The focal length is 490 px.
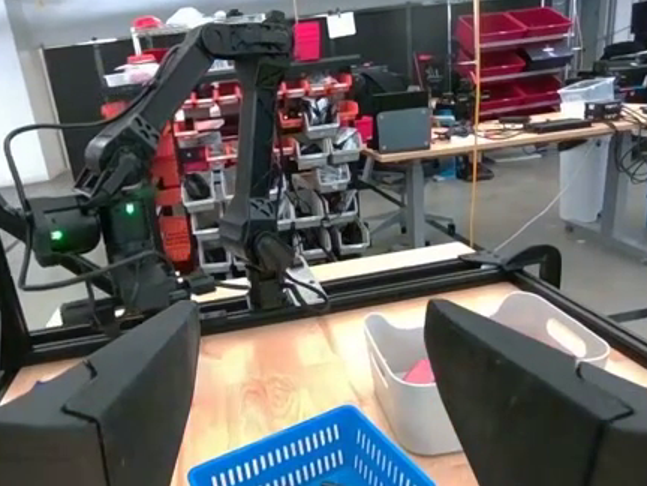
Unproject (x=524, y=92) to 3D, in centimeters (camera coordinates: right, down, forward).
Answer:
(203.3, -154.1, 515.7)

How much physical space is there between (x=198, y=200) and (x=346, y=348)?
1768 millimetres

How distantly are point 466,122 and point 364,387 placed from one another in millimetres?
2430

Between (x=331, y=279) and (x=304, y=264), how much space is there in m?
0.08

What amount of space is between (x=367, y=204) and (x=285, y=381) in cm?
330.8

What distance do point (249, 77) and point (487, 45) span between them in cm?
501.0

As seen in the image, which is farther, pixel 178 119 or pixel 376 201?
pixel 376 201

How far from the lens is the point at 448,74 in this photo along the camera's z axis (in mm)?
4890

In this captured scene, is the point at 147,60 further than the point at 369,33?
No

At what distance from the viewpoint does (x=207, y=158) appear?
2.26m

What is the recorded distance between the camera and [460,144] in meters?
2.37

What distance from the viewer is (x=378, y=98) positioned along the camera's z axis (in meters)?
2.26

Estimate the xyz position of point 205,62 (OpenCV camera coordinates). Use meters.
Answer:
(-0.147, -0.225, 0.583)

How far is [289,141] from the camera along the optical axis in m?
2.26

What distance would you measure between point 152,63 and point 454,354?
2.72 m

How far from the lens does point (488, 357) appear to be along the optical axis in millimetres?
83

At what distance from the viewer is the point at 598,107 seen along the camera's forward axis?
2.63 m

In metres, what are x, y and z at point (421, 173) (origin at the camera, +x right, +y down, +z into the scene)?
(0.524, -0.382, 2.710)

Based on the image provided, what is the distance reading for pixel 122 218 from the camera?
0.53 m

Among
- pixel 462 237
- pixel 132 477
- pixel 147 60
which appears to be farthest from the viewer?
pixel 462 237

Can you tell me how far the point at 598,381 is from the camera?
7.1 cm

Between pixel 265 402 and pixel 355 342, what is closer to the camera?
pixel 265 402

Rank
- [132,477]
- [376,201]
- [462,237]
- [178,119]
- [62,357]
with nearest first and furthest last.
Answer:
[132,477] → [62,357] → [178,119] → [462,237] → [376,201]
